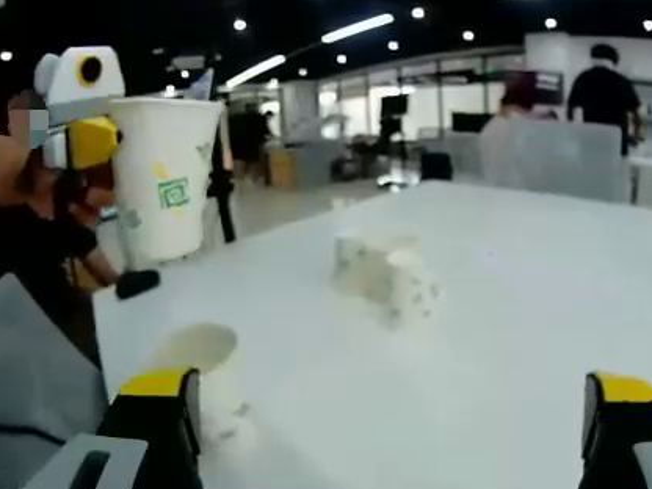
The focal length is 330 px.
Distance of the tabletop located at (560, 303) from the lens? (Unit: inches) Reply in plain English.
13.8 inches or so.
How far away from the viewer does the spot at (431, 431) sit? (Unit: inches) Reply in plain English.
Estimated at 8.9 inches.
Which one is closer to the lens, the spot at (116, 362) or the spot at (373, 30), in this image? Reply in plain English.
Going with the spot at (116, 362).
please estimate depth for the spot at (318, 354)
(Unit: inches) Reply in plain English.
Approximately 13.7 inches.
